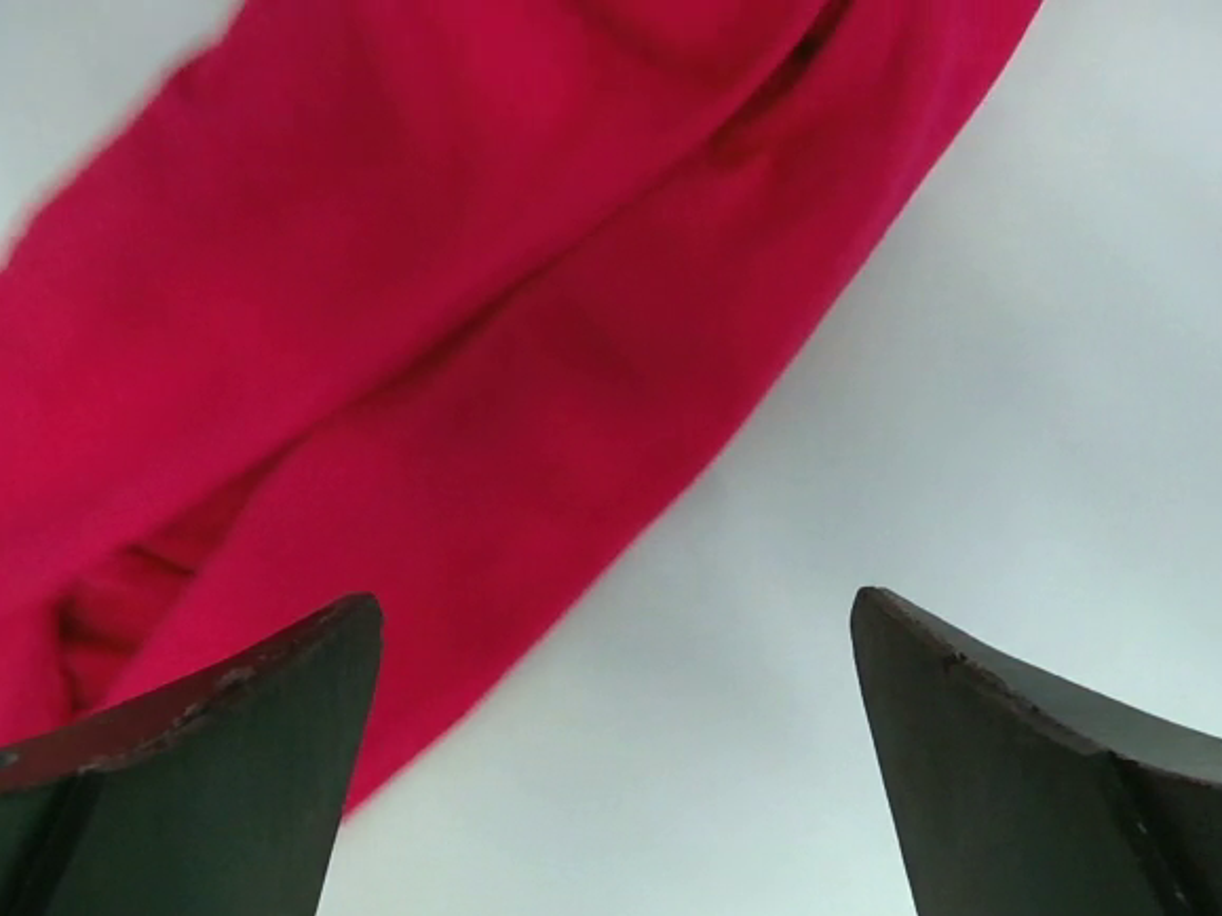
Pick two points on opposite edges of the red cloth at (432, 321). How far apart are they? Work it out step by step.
Actual span: about 16.0 cm
Edges: (175, 71), (643, 525)
Span in pixels = sqrt((643 - 175)^2 + (525 - 71)^2) = 652 px
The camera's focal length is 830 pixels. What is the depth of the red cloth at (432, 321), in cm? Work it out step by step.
Depth = focal length * actual span / span in pixels = 830 * 16.0 / 652 = 20.4 cm
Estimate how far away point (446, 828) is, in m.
0.248
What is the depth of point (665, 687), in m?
0.226
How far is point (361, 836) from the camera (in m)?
0.254
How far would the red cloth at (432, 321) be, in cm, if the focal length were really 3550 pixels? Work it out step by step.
Depth = focal length * actual span / span in pixels = 3550 * 16.0 / 652 = 87.1 cm
